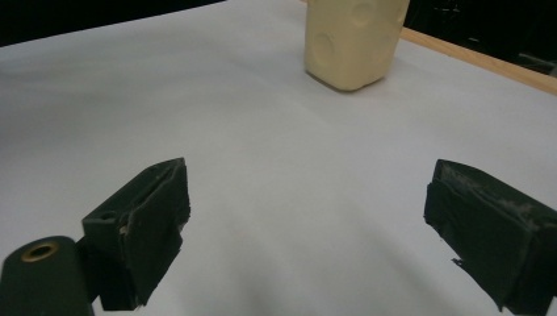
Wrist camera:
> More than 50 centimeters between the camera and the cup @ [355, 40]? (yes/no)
No
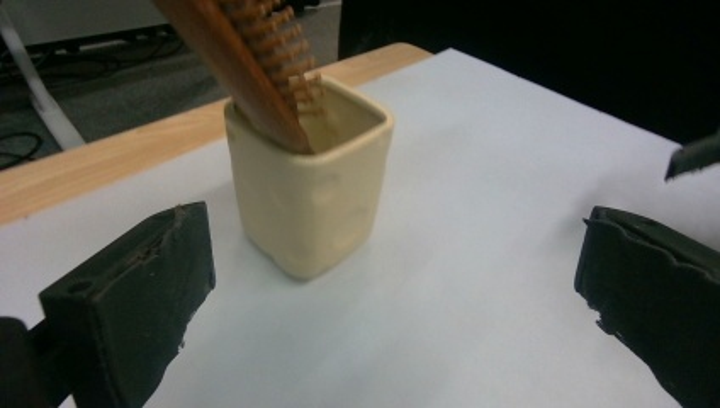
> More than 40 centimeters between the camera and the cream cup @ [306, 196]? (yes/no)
No
